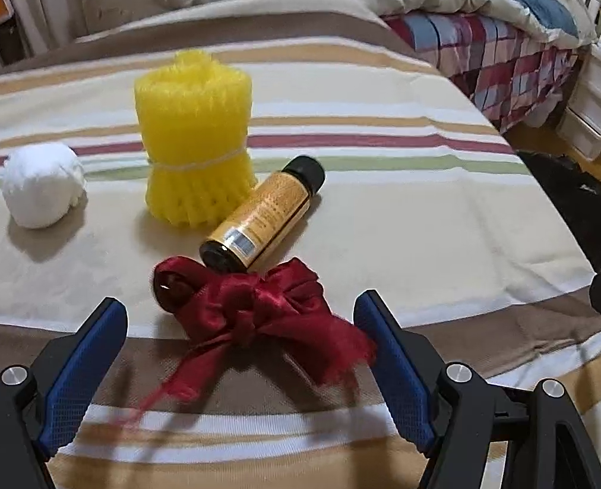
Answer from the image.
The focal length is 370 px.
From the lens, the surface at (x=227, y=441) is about 11.1 centimeters away.
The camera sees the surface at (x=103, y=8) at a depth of 98.9 centimeters.
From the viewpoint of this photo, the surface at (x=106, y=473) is 9.6 centimeters away.
